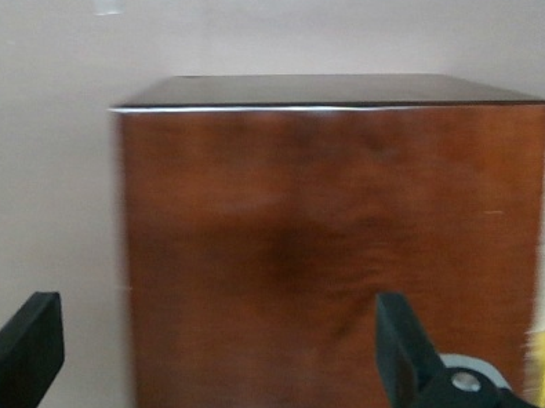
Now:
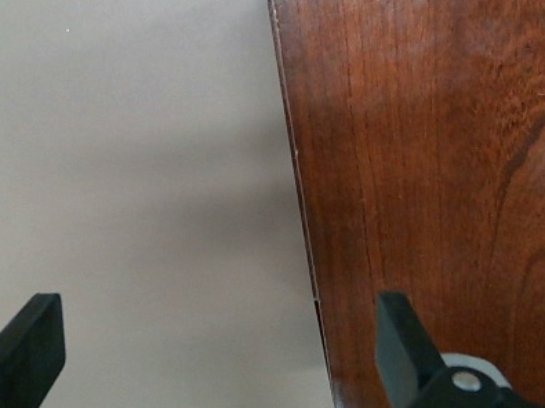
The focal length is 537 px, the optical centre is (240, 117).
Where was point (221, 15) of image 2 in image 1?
[123, 100]
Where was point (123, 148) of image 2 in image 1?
[8, 214]
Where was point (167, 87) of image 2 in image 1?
[60, 161]
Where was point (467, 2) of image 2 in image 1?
[309, 168]
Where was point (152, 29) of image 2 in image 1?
[53, 102]
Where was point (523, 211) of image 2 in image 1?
[346, 379]
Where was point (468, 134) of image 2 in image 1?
[297, 296]
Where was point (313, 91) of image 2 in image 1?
[146, 232]
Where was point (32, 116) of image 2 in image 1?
out of view
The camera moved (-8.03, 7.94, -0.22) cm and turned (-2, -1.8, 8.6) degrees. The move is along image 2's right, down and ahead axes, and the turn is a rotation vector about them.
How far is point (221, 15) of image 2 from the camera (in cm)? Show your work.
Match in image 1: (123, 100)
Lens distortion: small
Without the rotation = (123, 100) rotated by (2, 1.8, -8.6) degrees = (138, 98)
Parallax in x = 138 − 221 = -83 px
Pixels from centre = 138 − 240 = -102 px
Depth = (focal length × move right − pixels from centre × move ahead) ÷ parallax = (537 × (-8.03) − (-102) × (-0.22)) ÷ (-83) = (-4312.11 − 22.44) ÷ (-83) = -4334.55 ÷ (-83) = 52.2 cm
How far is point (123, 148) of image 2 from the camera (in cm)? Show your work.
Match in image 1: (8, 214)
Lens distortion: small
Without the rotation = (8, 214) rotated by (2, 1.8, -8.6) degrees = (44, 225)
Parallax in x = 44 − 123 = -79 px
Pixels from centre = 44 − 240 = -196 px
Depth = (focal length × move right − pixels from centre × move ahead) ÷ parallax = (537 × (-8.03) − (-196) × (-0.22)) ÷ (-79) = (-4312.11 − 43.12) ÷ (-79) = -4355.23 ÷ (-79) = 55.1 cm
